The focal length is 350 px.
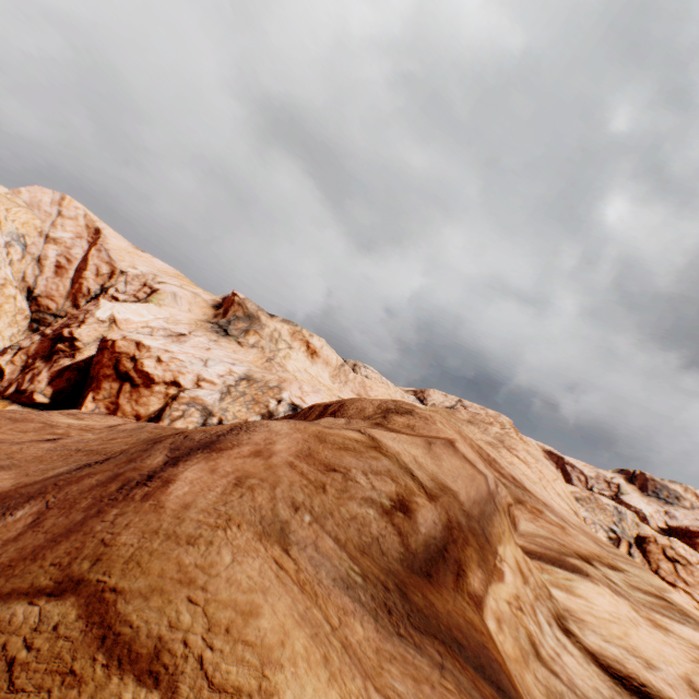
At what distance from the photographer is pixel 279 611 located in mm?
2016

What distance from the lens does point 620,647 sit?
4.19 metres

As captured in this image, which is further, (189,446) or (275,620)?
(189,446)

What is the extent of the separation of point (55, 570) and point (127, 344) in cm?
2441

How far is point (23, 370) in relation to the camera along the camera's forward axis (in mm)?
25266

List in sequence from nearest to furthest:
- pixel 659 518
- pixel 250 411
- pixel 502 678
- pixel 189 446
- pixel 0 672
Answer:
pixel 0 672
pixel 502 678
pixel 189 446
pixel 250 411
pixel 659 518

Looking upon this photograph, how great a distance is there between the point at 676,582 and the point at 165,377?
5595 cm

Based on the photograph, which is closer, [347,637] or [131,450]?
[347,637]

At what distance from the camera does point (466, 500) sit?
4.95 m

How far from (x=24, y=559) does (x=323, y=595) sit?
2.27 metres

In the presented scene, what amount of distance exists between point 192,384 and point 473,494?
22233 mm

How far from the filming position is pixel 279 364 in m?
33.1

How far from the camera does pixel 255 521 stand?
9.64 feet

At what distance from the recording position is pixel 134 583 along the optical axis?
2.10 metres

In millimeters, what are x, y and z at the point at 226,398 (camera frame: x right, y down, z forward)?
(-8366, 3309, 23797)

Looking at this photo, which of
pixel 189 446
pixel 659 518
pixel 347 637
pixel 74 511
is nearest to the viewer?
pixel 347 637

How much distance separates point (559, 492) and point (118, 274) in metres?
40.1

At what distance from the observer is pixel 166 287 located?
3522 cm

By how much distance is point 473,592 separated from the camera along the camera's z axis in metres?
3.81

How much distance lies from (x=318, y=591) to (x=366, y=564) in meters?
0.85

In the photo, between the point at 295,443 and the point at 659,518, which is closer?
the point at 295,443

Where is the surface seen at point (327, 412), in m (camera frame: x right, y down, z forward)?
(-0.63, 1.76, 9.77)

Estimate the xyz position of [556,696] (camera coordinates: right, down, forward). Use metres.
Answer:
(1.92, 3.22, 3.25)
